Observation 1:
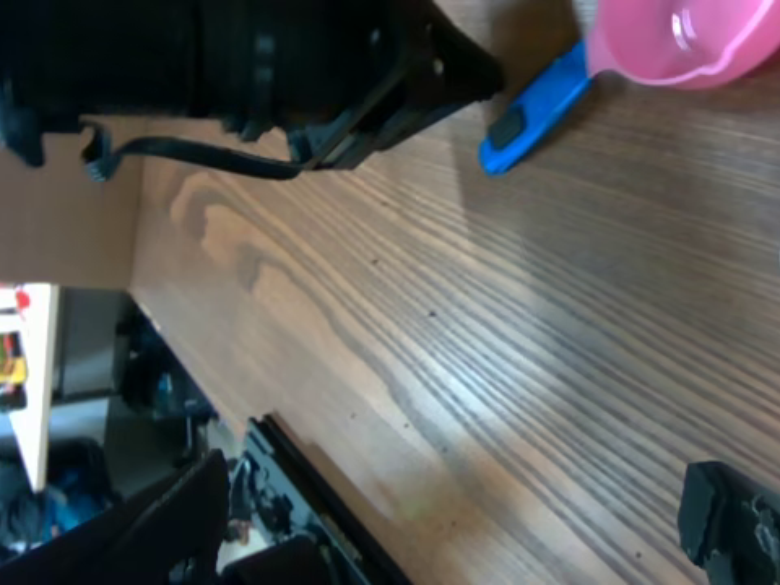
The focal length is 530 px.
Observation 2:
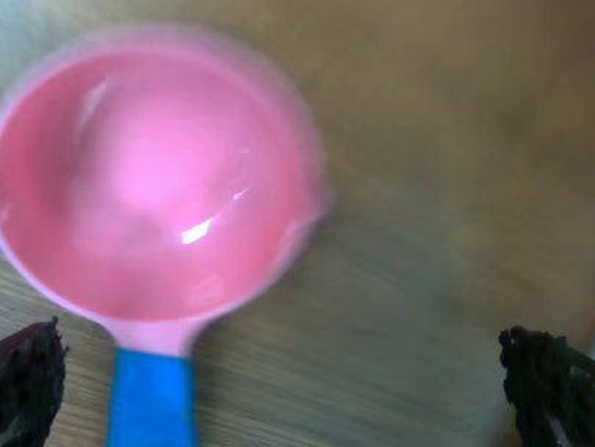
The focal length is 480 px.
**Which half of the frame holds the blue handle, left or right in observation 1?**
right

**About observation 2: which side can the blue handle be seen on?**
left

